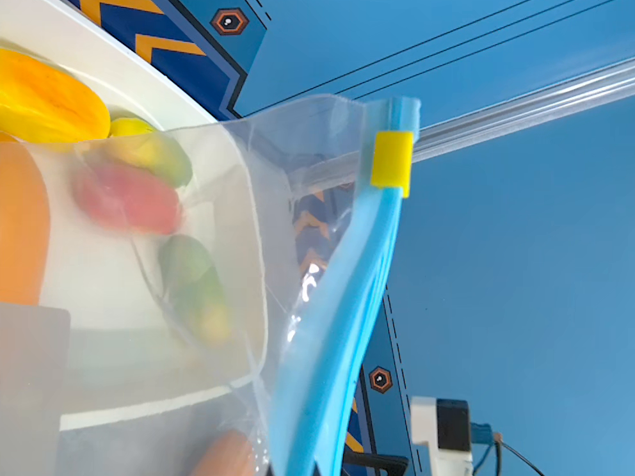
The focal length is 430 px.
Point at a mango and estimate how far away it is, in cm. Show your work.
Pixel: (3, 87)
Edge pixels: (13, 136), (44, 63)
Apparent span = √((44 - 13)² + (136 - 63)²) = 79 px
True span ≈ 5.7 cm
Depth = focal length · true span / apparent span = 430 · 5.7 / 79 = 31.0 cm
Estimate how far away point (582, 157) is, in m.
0.765
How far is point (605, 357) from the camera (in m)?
0.696
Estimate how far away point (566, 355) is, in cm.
71.8
